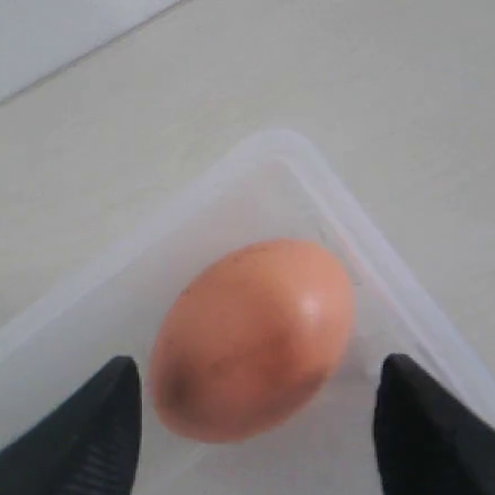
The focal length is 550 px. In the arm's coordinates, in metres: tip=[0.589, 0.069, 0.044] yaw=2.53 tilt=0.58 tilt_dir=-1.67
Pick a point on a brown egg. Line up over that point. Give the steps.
Brown egg: at (253, 337)
Where the gripper would land: (280, 387)
Error right in the image: about -0.004 m
Error up in the image: about 0.012 m
Image right, in the arm's axes = (cos(yaw), sin(yaw)) = (cos(2.53), sin(2.53)) = (-0.819, 0.574)
Image up, in the arm's axes = (-sin(yaw), cos(yaw)) = (-0.574, -0.819)
Move = error right * image right + error up * image up = -0.004 * (-0.819, 0.574) + 0.012 * (-0.574, -0.819) = (-0.004, -0.012) m
New position = tip + move = (0.589, 0.069) + (-0.004, -0.012) = (0.585, 0.057) m
Length of the move = sqrt((-0.004)^2 + (-0.012)^2) = 0.013 m
Lined up to begin with (within 0.02 m)? 0.013 < 0.02, so yes
